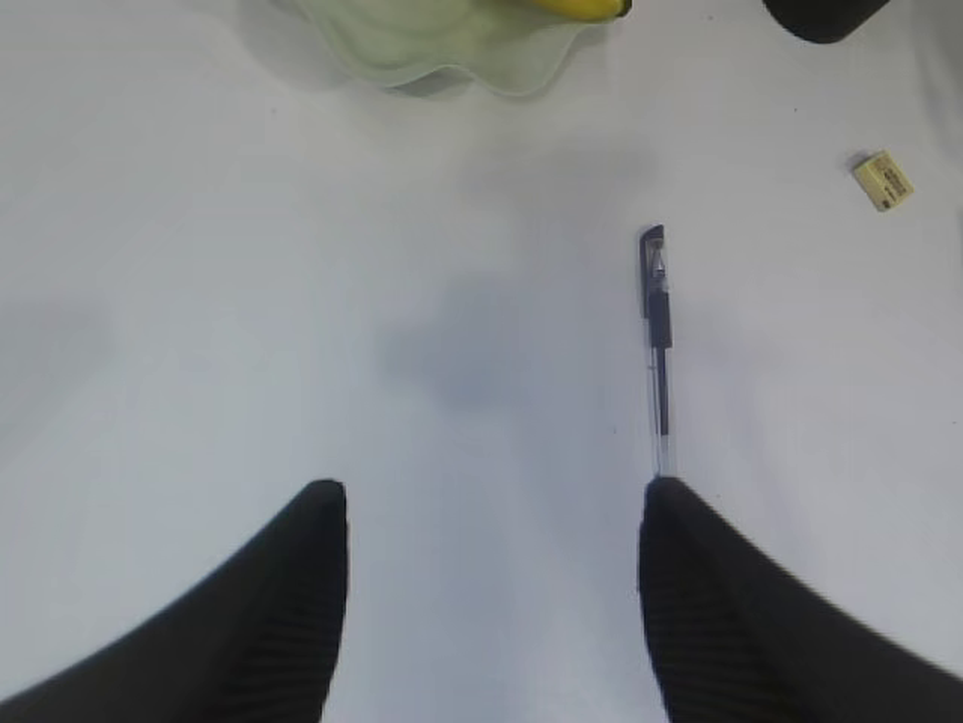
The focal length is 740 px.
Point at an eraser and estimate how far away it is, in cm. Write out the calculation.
Location: (884, 179)
Edges: (869, 159), (899, 204)
Size in pixels = sqrt((899 - 869)^2 + (204 - 159)^2) = 54 px
Real size ≈ 3.3 cm
Depth = focal length * real size / size in pixels = 740 * 3.3 / 54 = 45.2 cm
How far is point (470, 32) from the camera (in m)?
0.405
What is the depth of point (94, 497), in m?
0.307
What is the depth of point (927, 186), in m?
0.479
